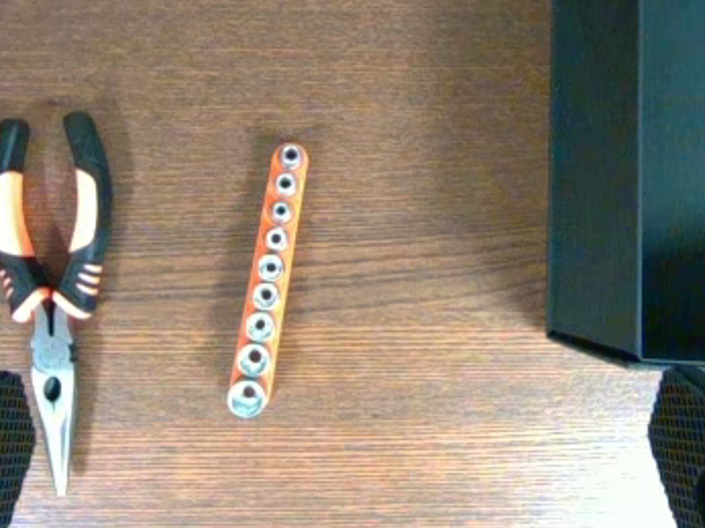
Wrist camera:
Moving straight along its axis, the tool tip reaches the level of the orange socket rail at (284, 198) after 7.6 inches.
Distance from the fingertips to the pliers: 9.2 inches.
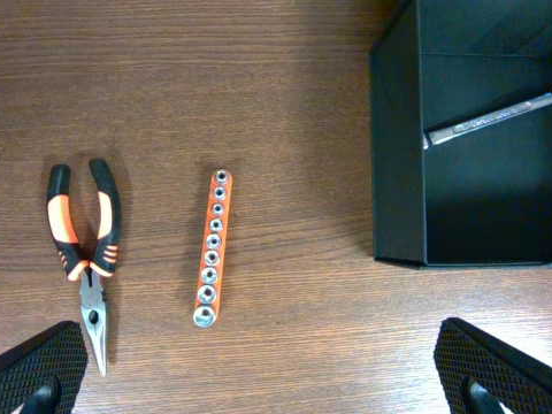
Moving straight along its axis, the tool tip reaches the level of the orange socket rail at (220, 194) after 7.8 inches.
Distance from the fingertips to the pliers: 9.1 inches.
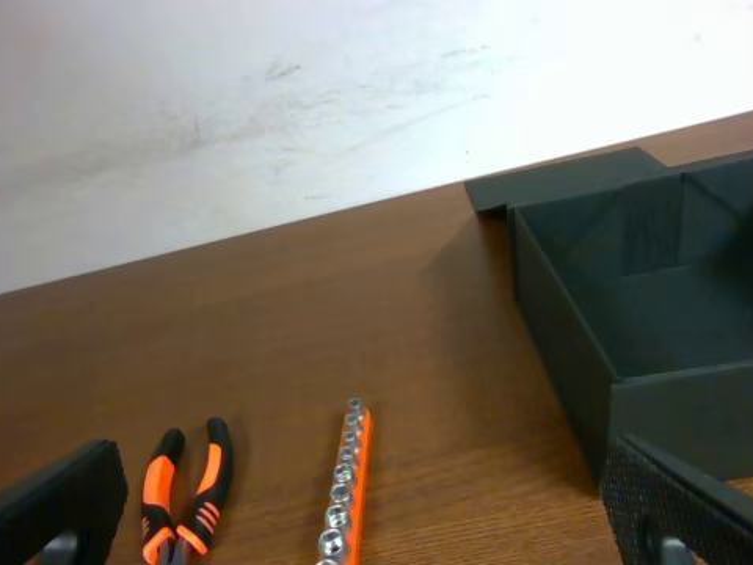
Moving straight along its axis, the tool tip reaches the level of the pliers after 4.9 inches.
